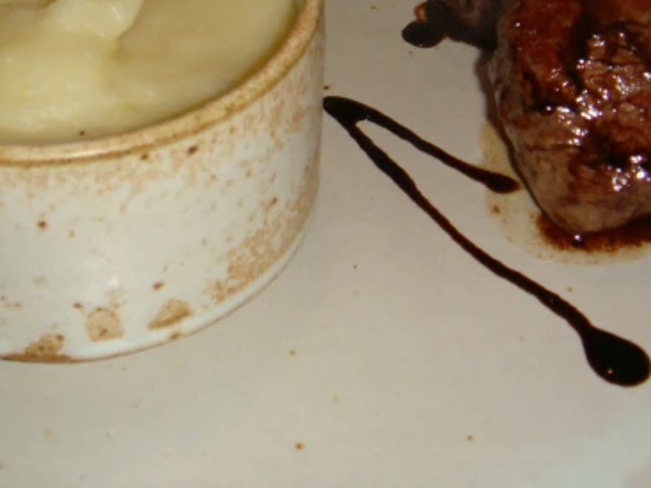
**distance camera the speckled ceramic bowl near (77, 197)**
Approximately 34.2 cm

